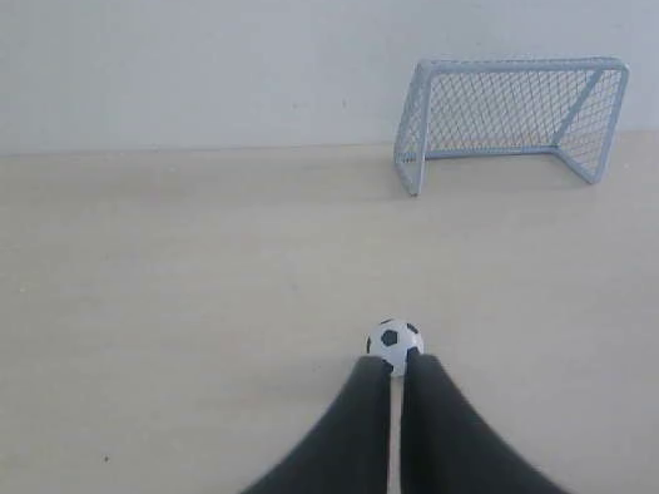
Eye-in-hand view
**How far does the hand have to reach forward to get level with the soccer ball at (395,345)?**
225 mm.

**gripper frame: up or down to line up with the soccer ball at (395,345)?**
Down.

